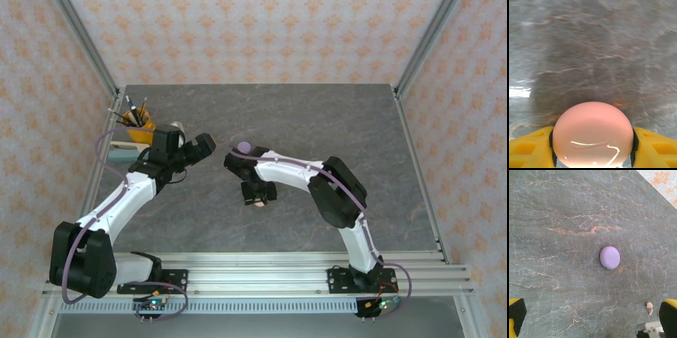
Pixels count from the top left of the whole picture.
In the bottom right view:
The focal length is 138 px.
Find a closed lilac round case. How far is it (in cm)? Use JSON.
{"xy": [610, 257], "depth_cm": 28.4}
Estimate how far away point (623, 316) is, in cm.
30.6
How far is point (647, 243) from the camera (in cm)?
41.1
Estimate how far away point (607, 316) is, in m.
0.28
